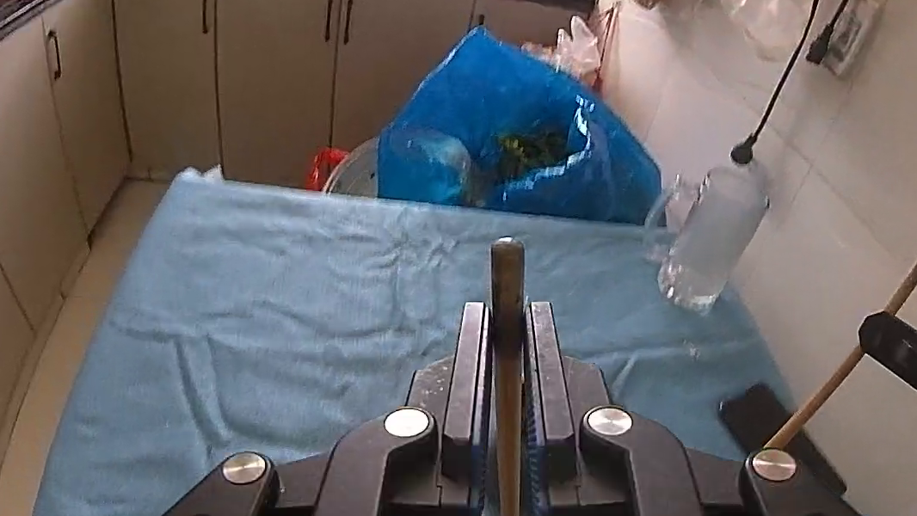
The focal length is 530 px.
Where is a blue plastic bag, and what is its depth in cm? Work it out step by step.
Position in the image: (486, 89)
Edge pixels: (402, 109), (633, 136)
Size in pixels = sqrt((633 - 402)**2 + (136 - 109)**2) = 233 px
Actual size ~ 38.1 cm
Distance from the camera = focal length * actual size / size in pixels = 530 * 38.1 / 233 = 86.7 cm
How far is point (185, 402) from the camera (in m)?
0.341
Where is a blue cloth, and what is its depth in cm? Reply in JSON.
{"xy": [266, 322], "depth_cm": 43.3}
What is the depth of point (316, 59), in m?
1.402
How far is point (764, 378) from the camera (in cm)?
50.8
